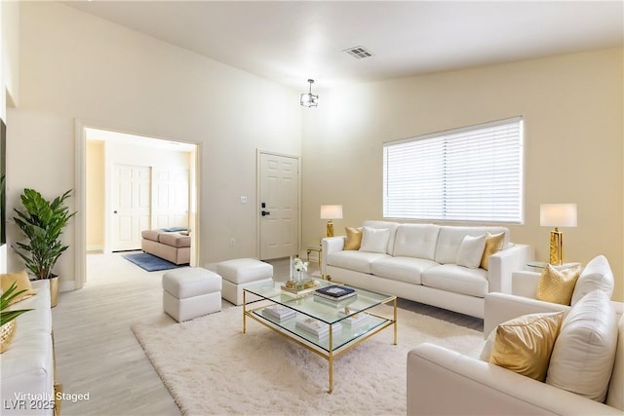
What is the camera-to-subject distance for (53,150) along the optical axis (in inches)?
144

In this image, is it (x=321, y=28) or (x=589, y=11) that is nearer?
(x=589, y=11)

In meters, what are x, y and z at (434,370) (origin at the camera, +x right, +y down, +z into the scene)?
(0.47, 0.63, 1.17)

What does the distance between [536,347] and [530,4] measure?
2929mm

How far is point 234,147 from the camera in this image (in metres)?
5.27

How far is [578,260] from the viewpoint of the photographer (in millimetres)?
3320

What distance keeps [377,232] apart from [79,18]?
462 cm

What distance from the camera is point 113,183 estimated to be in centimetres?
710

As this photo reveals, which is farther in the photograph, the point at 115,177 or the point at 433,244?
the point at 115,177

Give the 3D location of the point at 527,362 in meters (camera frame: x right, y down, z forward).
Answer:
(0.75, 0.54, 1.06)

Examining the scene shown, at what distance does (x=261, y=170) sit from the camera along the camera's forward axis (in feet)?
18.6

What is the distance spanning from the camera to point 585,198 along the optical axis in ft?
10.7

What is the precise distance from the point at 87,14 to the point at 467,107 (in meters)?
4.99

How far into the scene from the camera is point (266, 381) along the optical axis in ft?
6.36

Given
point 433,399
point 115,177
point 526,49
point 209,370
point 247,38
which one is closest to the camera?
point 433,399

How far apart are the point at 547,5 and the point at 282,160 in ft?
14.2

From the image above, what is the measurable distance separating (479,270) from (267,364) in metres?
2.27

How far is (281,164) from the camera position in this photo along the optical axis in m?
5.98

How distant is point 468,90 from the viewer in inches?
160

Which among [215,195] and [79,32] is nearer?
[79,32]

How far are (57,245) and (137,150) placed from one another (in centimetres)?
460

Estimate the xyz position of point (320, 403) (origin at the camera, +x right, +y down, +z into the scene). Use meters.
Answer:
(0.05, 1.11, 1.74)

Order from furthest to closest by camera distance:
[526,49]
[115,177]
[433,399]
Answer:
[115,177] > [526,49] > [433,399]
